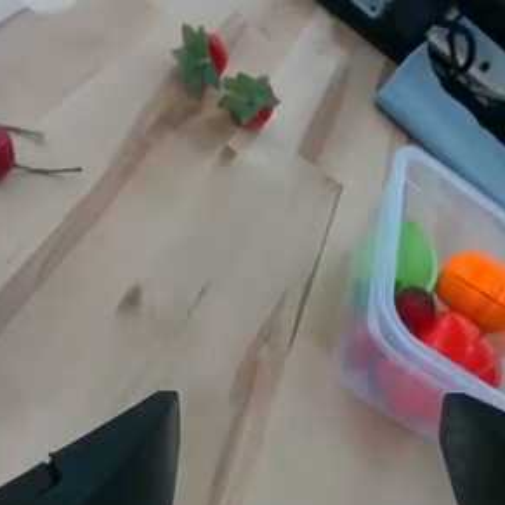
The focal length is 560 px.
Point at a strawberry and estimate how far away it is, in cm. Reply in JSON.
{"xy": [247, 101], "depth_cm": 37.2}
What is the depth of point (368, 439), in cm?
29.6
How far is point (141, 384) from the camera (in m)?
0.245
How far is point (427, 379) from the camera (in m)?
0.252
